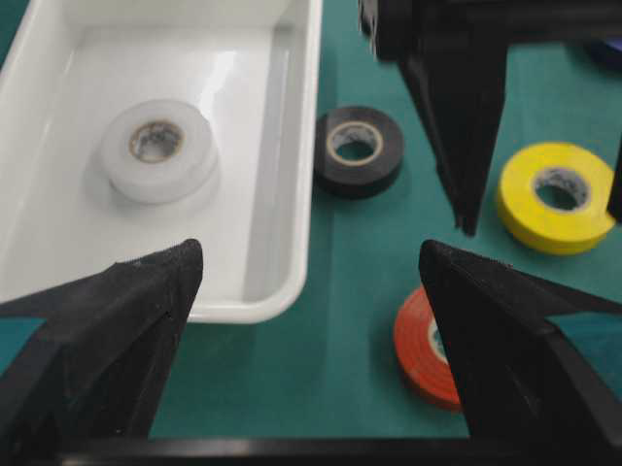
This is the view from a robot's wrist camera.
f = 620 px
What is the distance between the camera and the shallow white rectangular plastic case @ x=293, y=194 (centimetres)?
37.0
Pixel x=428, y=272 nearer to the lens than pixel x=402, y=97?
Yep
quick q: pixel x=266, y=193 under 20 centimeters from the cam?
Nope
Between pixel x=548, y=265 and pixel x=519, y=69, which is at greater depth?
pixel x=519, y=69
What distance is pixel x=216, y=185 from the camera at (centimetres)?
42.4
What depth would a depth sensor at the camera report for pixel x=318, y=243 (centimetres)?
39.8
Find the real distance, not the image one, between pixel x=402, y=97 and the shallow white rectangular plastic case @ x=293, y=194. Give it in centimetres.
14.0
